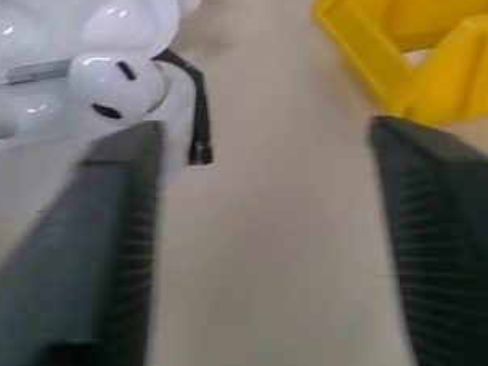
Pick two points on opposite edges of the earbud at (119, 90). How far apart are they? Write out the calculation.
True size ≈ 2.2 cm
Opposite edges: (70, 88), (166, 92)
Size in pixels = √((166 - 70)² + (92 - 88)²) = 96 px
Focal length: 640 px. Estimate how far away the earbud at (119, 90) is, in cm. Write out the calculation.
Depth = focal length · true size / size in pixels = 640 · 2.2 / 96 = 14.7 cm
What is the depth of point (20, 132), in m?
0.146
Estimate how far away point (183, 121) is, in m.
0.157
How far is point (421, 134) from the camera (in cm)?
9.1
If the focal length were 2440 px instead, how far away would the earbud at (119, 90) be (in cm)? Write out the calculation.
Depth = focal length · true size / size in pixels = 2440 · 2.2 / 96 = 55.9 cm
